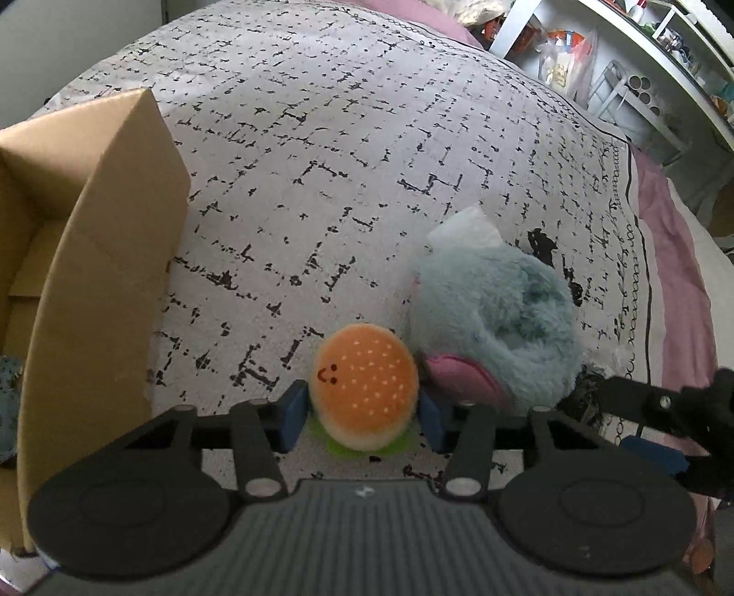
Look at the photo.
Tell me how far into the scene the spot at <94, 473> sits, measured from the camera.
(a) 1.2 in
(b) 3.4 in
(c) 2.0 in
c

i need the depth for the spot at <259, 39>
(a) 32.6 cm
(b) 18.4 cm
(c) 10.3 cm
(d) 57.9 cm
a

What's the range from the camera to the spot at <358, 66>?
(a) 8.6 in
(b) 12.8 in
b

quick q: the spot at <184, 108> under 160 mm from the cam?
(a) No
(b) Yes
a

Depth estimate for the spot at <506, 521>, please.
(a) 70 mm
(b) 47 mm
b

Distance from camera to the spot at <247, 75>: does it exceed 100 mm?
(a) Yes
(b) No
a

